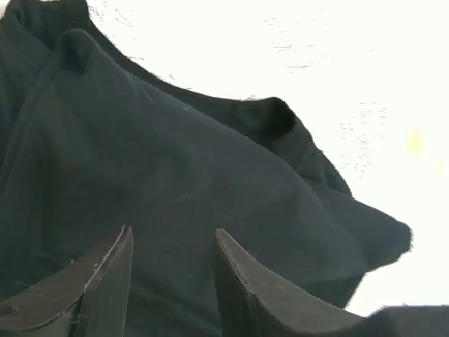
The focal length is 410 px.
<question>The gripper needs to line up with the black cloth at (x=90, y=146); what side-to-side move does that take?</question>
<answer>40 mm to the left</answer>
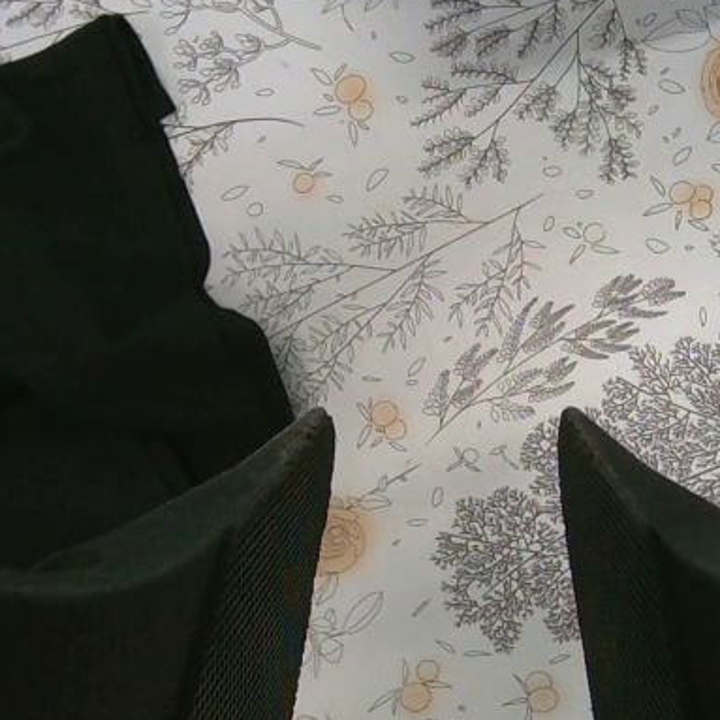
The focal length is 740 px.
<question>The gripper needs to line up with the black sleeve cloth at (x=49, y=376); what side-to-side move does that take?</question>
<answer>134 mm to the left</answer>
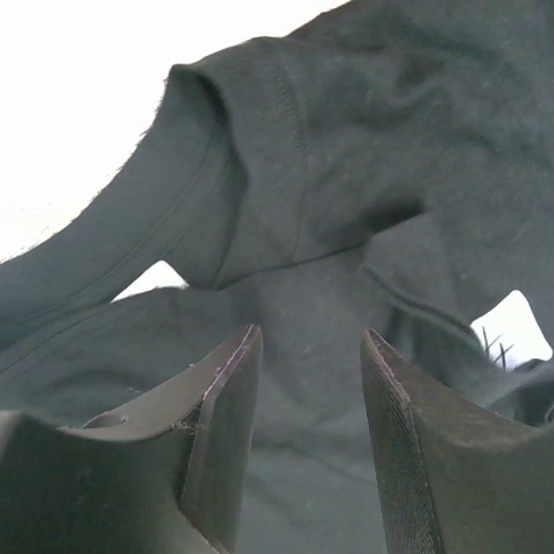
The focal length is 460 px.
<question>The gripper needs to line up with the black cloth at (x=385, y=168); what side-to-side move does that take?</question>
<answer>32 mm to the right</answer>
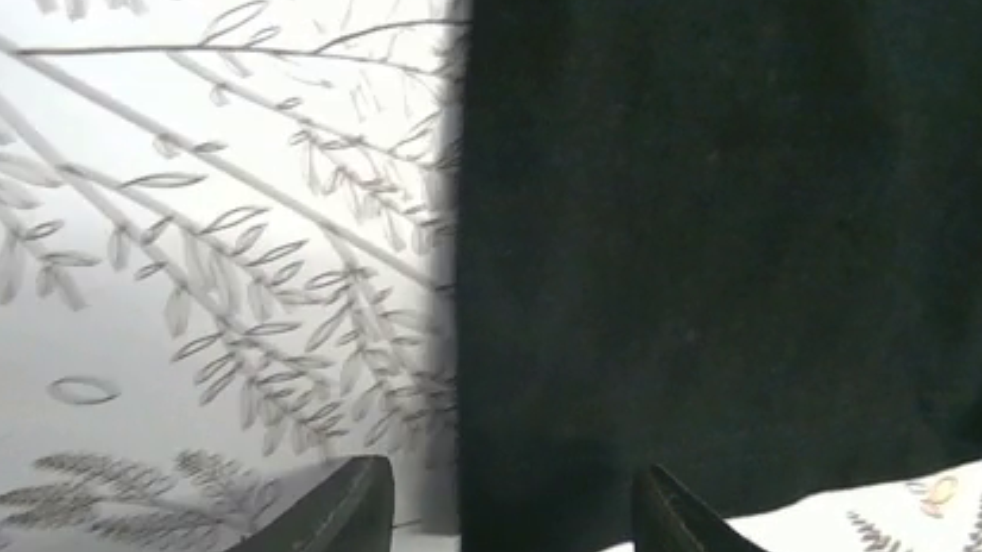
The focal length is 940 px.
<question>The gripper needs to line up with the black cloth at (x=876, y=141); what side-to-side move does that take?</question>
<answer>64 mm to the right</answer>
